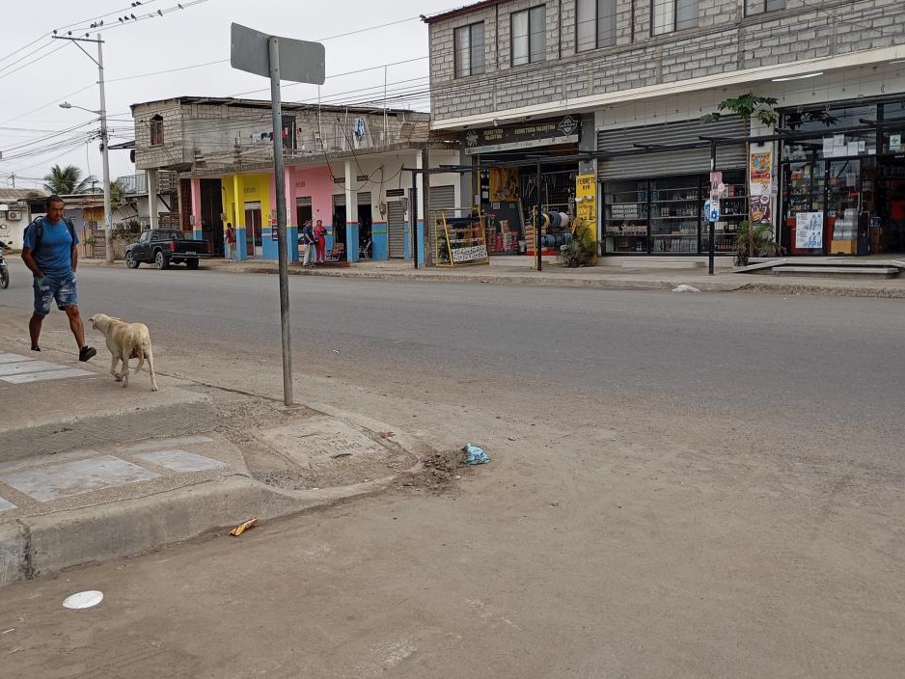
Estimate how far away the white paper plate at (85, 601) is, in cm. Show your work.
Endpoints: (62, 603), (104, 596)
True size ≈ 18.7 cm
Size in the image = sqrt((104 - 62)^2 + (603 - 596)^2) = 43 px
Focal length ≈ 870 px
Depth = focal length * true size / size in the image = 870 * 18.7 / 43 = 378.3 cm
